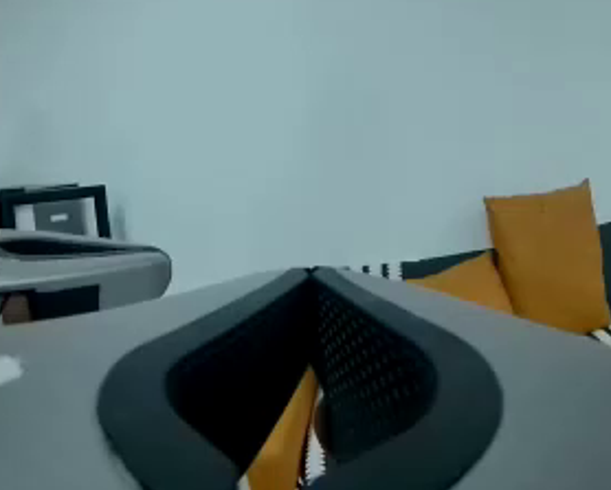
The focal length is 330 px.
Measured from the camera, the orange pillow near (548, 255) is 96 cm away.
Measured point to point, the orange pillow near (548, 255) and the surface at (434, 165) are 49 cm apart.
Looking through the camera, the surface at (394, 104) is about 106 cm away.
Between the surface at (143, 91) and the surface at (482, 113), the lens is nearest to the surface at (482, 113).
